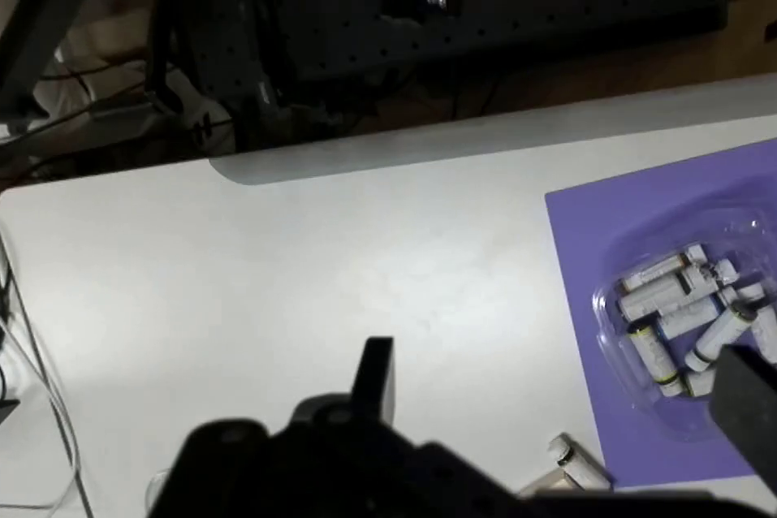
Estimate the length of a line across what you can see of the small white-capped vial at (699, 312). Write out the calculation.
True size ~ 7.5 cm
Endpoints: (659, 331), (737, 295)
Apparent size = sqrt((737 - 659)**2 + (331 - 295)**2) = 86 px
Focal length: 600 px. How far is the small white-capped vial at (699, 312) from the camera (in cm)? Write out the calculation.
Distance from the camera = focal length * true size / apparent size = 600 * 7.5 / 86 = 52.3 cm
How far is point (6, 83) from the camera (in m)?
0.393
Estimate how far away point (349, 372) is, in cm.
68.3
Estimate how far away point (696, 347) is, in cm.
56.2
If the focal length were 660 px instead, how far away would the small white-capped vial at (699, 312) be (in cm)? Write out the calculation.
Distance from the camera = focal length * true size / apparent size = 660 * 7.5 / 86 = 57.6 cm
